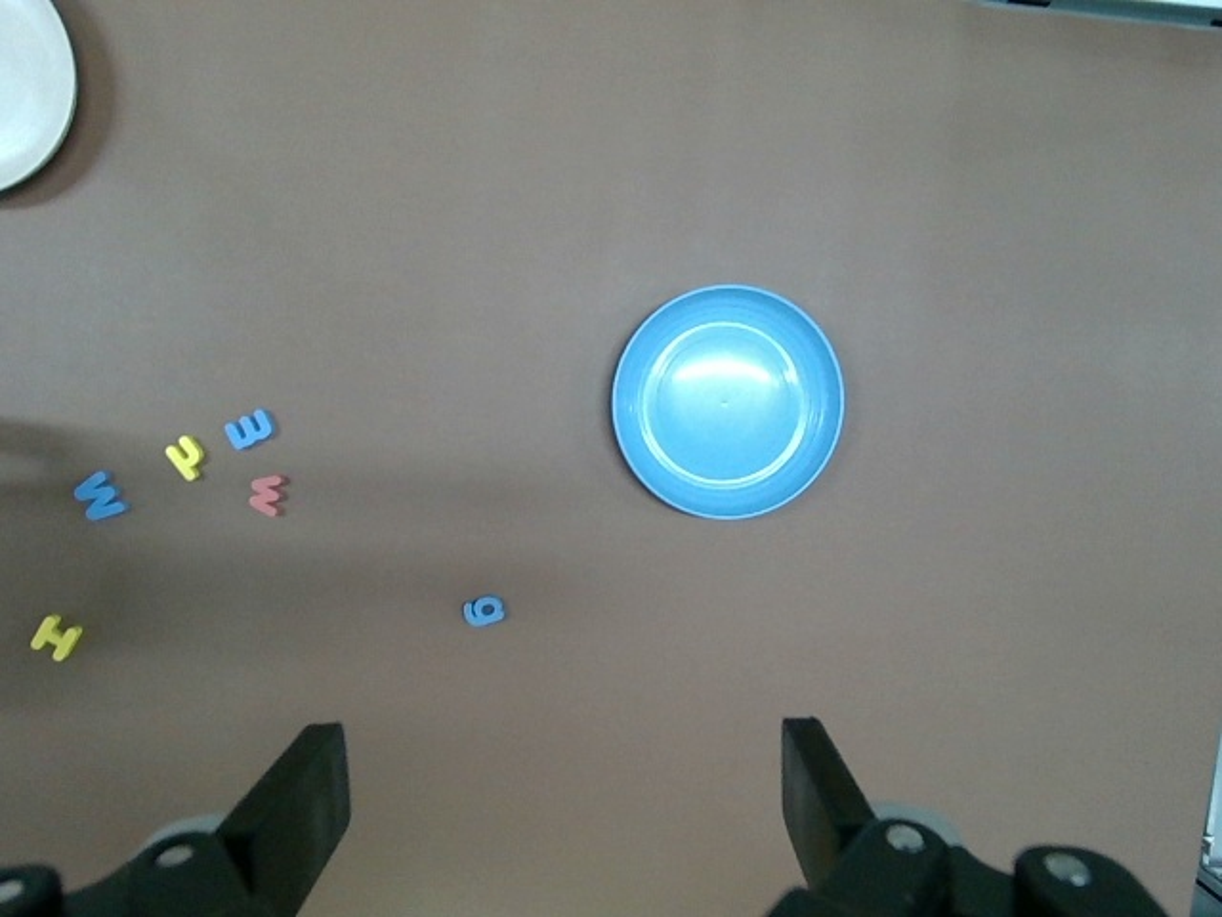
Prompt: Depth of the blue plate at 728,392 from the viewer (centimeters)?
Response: 63.7 cm

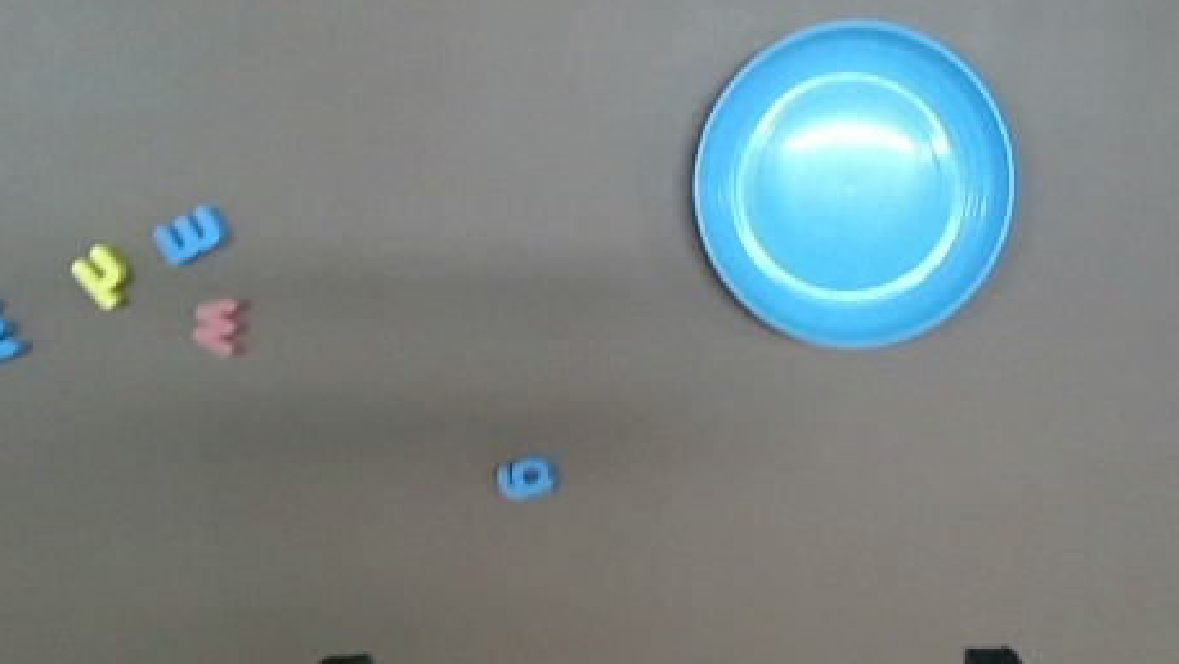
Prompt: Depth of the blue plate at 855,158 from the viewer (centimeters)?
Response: 62.0 cm

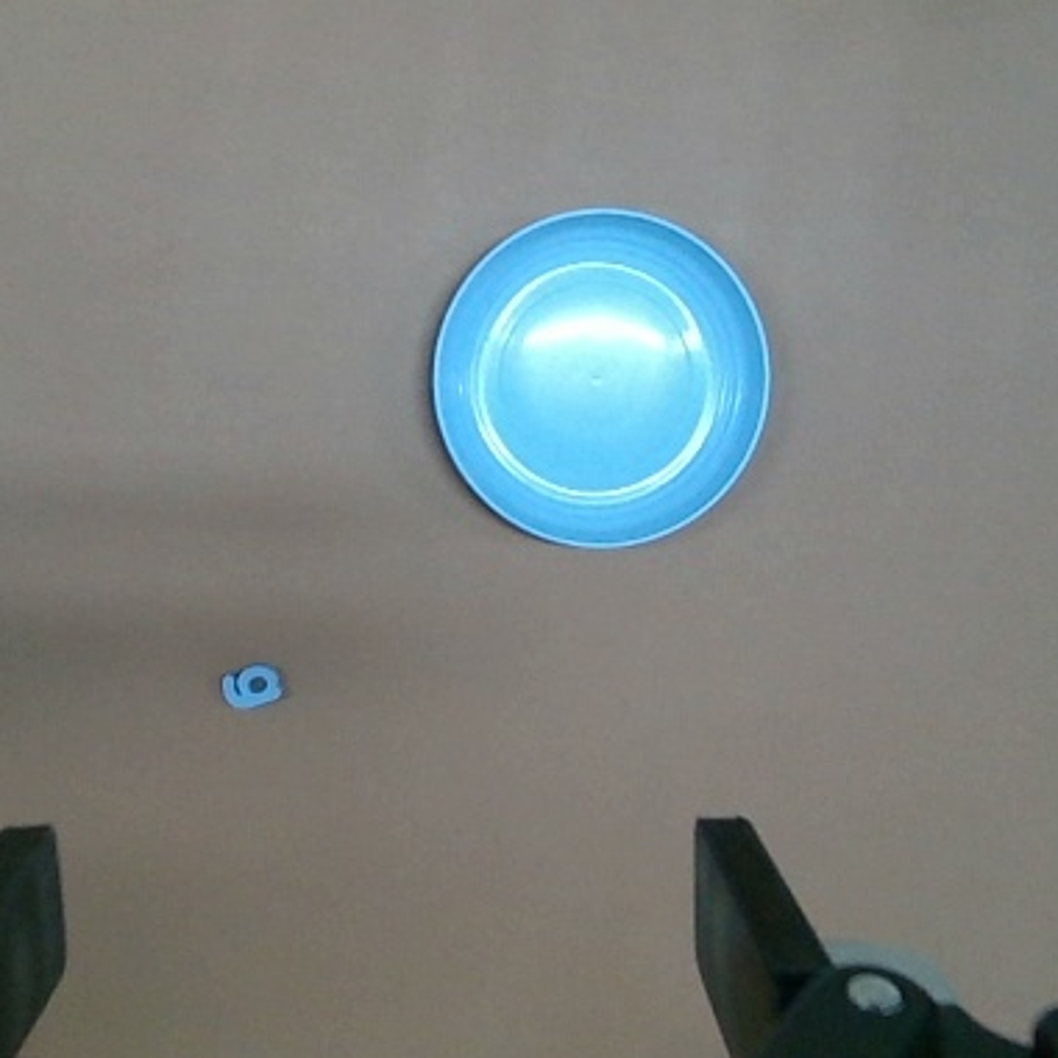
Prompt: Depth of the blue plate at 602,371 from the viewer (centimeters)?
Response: 64.1 cm

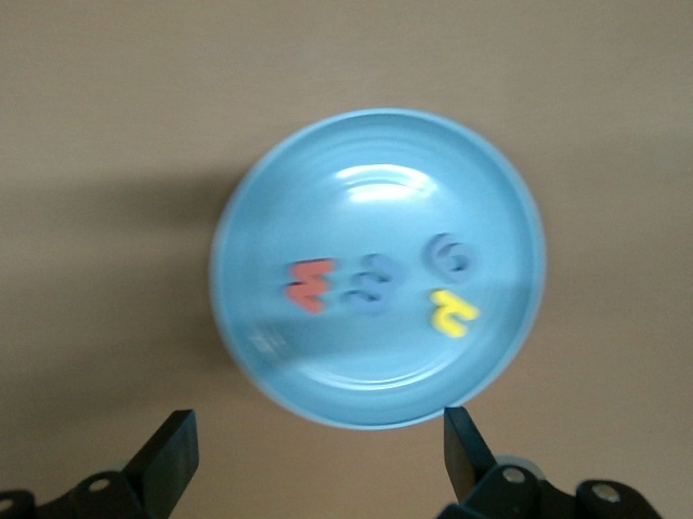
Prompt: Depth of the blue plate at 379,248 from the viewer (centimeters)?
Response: 26.3 cm

